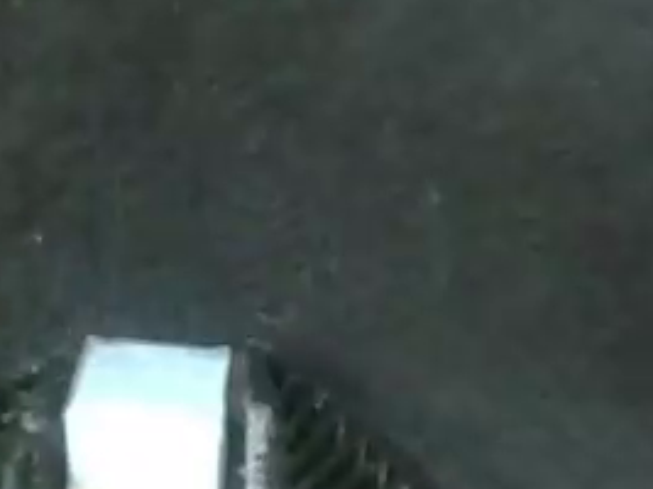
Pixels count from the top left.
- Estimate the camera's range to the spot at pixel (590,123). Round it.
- 5 in
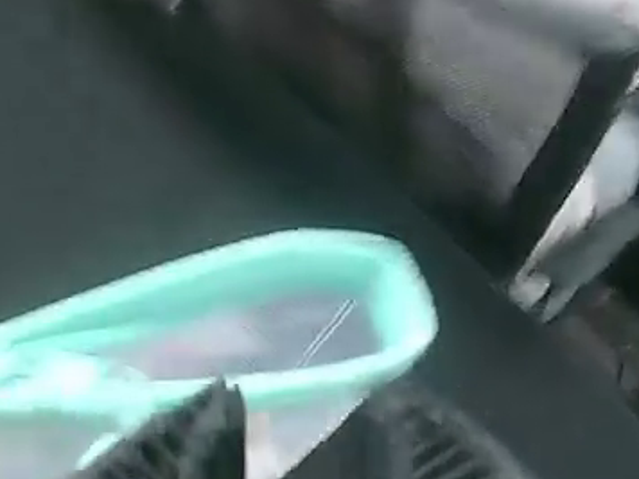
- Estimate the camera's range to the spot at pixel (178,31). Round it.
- 25 in
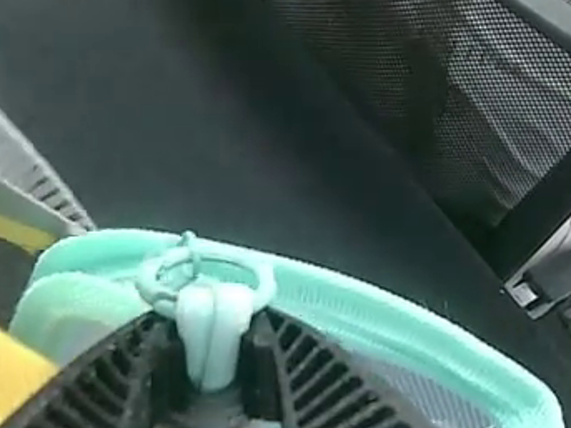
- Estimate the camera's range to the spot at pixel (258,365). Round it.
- 5 in
